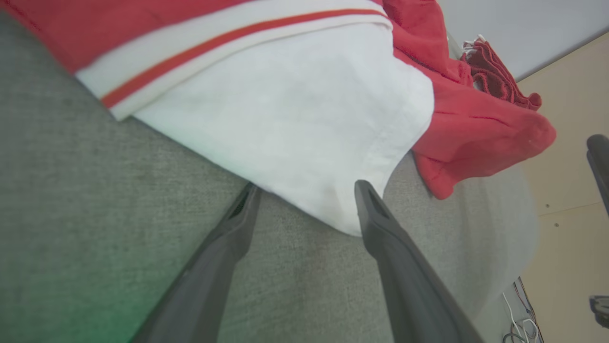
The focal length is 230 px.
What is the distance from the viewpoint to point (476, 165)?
173mm

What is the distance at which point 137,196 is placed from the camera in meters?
0.072

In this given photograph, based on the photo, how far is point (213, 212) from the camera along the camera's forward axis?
8.2 cm

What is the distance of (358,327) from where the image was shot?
0.348 ft

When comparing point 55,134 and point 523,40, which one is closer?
point 55,134

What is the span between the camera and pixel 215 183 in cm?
8.7

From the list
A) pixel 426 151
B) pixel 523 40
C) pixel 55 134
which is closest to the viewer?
pixel 55 134

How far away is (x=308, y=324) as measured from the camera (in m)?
0.094

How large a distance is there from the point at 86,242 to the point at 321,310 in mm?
87

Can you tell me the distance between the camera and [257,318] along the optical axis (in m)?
0.083

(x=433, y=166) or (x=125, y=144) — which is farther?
(x=433, y=166)

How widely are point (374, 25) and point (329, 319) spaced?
15.5cm

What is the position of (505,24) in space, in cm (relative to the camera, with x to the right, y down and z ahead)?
(63.7, -50.3, 68.5)

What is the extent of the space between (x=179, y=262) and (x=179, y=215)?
0.015 m

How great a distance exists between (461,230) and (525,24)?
0.936 meters

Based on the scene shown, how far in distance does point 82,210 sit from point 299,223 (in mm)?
75

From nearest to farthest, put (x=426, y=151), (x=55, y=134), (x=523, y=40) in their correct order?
(x=55, y=134), (x=426, y=151), (x=523, y=40)

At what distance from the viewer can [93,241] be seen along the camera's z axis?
62mm

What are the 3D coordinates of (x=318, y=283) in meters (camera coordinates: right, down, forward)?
(0.006, 0.044, 0.100)

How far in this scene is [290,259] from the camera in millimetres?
96

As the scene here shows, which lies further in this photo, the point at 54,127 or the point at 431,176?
the point at 431,176

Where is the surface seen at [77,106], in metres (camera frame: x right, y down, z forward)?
(-0.073, -0.024, 0.070)
